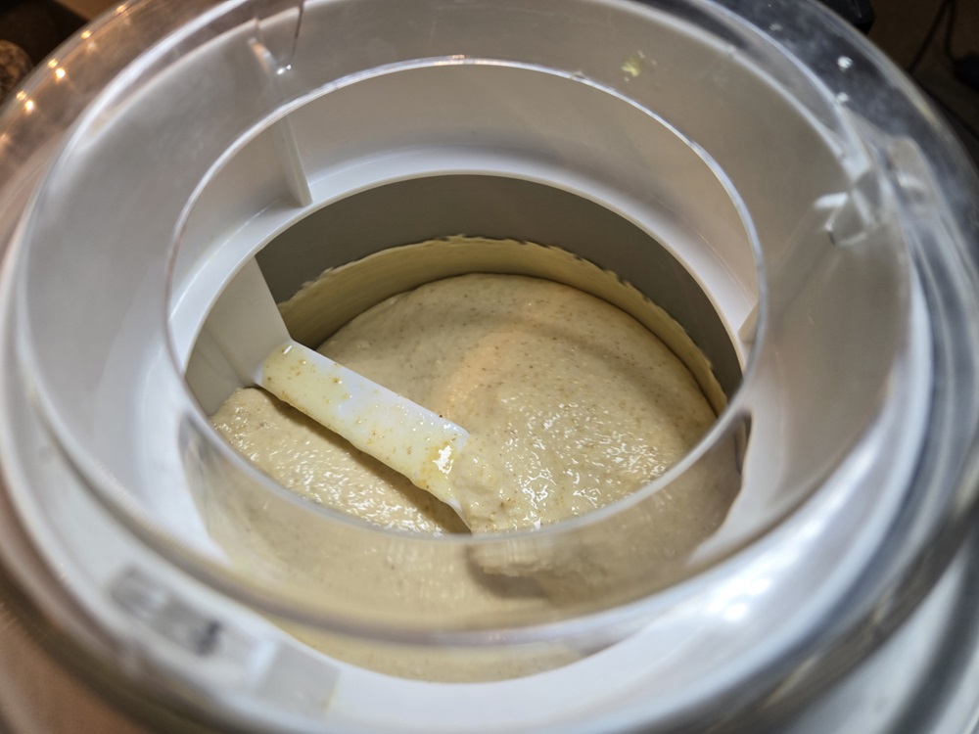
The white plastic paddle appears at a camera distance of 30.1 cm.
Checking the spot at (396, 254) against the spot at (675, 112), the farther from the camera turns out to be the spot at (396, 254).
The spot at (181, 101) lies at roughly 25.9 cm from the camera.
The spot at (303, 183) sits 29.3 cm from the camera.
